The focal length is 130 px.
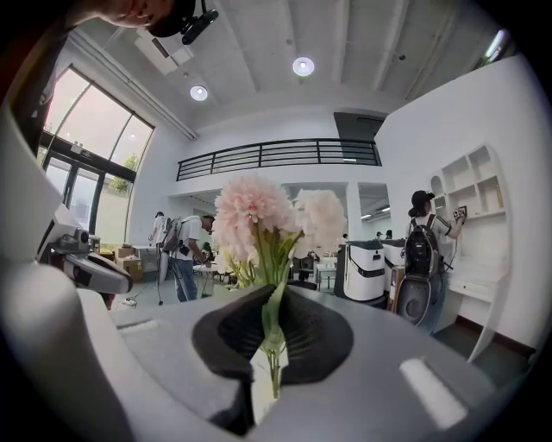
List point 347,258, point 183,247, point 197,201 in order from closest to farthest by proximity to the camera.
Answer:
point 183,247, point 347,258, point 197,201

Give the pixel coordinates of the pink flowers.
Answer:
(259, 220)

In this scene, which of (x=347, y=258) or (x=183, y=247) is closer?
(x=183, y=247)

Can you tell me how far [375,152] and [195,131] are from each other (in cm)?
603.3

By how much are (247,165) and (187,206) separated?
3026mm

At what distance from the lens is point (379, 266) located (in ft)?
5.11

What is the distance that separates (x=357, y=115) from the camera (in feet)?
12.93

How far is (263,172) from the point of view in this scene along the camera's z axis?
3075 millimetres

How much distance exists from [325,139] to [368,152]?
1.24 metres

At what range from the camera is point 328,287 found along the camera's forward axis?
105.72 inches

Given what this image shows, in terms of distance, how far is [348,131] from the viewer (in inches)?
162.02

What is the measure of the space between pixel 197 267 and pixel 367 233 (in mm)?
7826

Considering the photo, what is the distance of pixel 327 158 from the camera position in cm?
302.3

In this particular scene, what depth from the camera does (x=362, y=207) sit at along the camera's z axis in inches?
210.20

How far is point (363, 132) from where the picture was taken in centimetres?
403.2

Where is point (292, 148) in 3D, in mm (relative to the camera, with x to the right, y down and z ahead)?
(414, -1920, 3186)

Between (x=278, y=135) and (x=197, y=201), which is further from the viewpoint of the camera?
(x=197, y=201)

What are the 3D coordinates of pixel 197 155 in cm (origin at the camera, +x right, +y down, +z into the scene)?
(-274.7, -221.7, 379.6)
